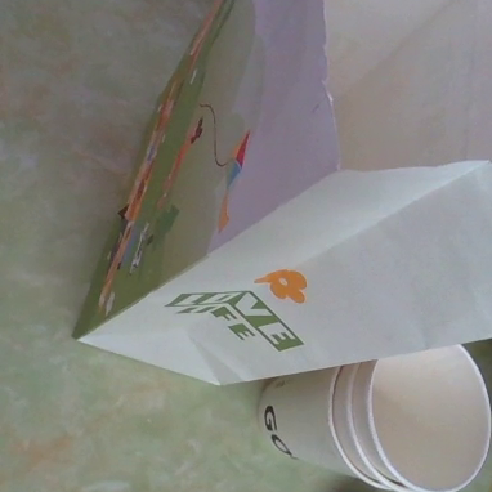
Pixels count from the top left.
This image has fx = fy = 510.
From the camera's view, the hand is located, with respect to the bag at pixel (x=318, y=218), on the left.
Gripper direction (vertical, image) to get closer to the bag at pixel (x=318, y=218): up.
